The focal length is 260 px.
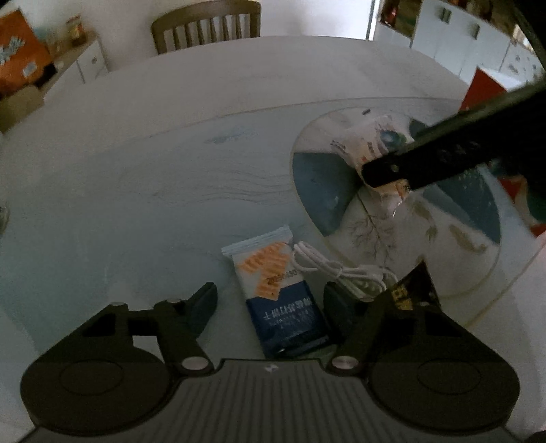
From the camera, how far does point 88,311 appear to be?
15.4 centimetres

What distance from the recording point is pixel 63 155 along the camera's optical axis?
0.25 metres

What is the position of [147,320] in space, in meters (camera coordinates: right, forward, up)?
(-0.048, 0.086, -0.036)

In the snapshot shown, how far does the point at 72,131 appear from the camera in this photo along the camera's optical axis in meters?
0.28

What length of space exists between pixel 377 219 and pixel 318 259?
73 mm

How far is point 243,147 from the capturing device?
24.4 cm

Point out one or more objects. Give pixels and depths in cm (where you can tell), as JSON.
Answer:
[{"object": "pale round table", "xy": [171, 143], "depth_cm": 25.0}, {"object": "round glass turntable", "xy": [454, 259]}]

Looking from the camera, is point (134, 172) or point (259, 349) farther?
point (134, 172)

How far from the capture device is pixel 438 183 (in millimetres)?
226

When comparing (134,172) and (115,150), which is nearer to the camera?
(134,172)

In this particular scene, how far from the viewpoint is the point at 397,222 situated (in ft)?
0.66

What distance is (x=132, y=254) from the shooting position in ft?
0.60

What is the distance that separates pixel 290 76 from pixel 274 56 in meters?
0.09

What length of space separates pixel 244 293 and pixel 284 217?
72 mm

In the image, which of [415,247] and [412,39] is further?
[412,39]

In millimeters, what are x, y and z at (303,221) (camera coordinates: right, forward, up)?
(25, 199, 4)

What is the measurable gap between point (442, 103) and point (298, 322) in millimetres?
431

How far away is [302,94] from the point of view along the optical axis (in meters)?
0.30
